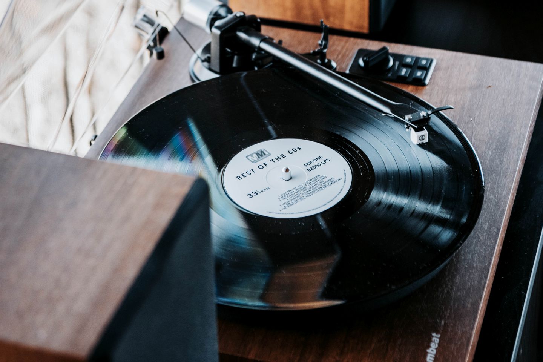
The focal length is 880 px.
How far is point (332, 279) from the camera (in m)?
0.59
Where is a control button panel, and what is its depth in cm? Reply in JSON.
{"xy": [392, 66], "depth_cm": 84.6}
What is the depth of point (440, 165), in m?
0.67
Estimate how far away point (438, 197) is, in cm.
64.3
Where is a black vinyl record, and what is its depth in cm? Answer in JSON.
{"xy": [336, 198], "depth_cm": 66.1}
